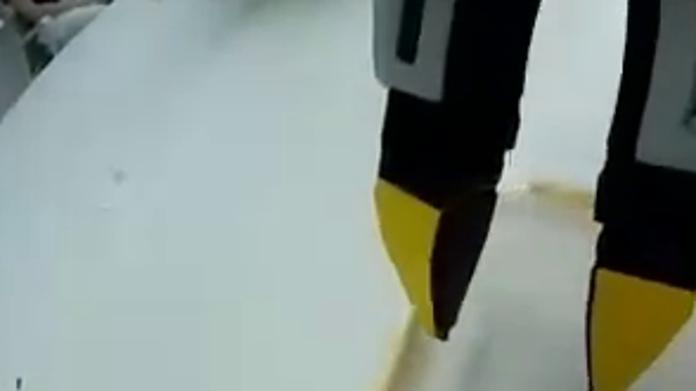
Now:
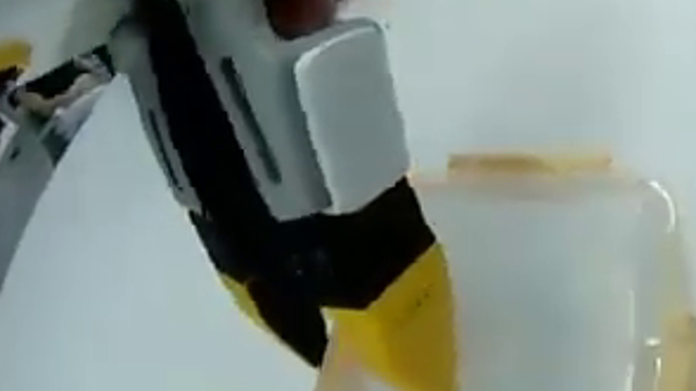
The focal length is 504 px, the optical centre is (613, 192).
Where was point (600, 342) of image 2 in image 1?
hidden
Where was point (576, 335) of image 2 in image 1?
hidden
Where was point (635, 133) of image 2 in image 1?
hidden
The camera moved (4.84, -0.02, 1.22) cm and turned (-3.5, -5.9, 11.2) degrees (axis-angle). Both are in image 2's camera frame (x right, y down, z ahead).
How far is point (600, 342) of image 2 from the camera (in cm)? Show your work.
Match in image 1: hidden, so can't triangulate
Estimated depth ≈ 21.0 cm
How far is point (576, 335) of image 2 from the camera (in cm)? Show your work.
Match in image 1: hidden, so can't triangulate
Estimated depth ≈ 21.4 cm
